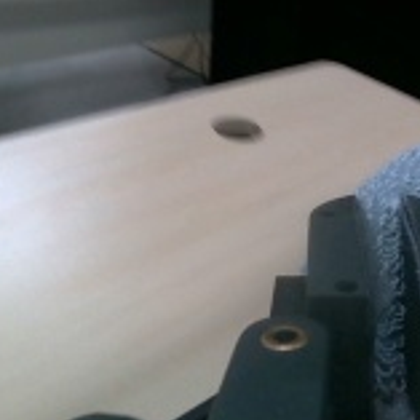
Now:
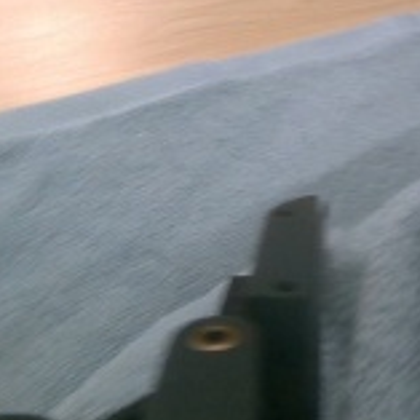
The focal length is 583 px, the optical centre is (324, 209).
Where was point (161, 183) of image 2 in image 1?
[94, 377]
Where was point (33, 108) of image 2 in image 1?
[3, 342]
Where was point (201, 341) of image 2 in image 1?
on the gripper
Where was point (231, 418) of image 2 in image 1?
on the gripper
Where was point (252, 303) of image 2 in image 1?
on the gripper
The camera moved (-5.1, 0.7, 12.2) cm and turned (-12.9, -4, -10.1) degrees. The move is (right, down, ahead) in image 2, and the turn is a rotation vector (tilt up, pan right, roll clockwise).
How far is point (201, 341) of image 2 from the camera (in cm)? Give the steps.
Match in image 1: it moves with the camera, so can't triangulate
Depth ≈ 7.0 cm
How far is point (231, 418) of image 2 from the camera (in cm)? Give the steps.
Match in image 1: it moves with the camera, so can't triangulate
Depth ≈ 5.6 cm
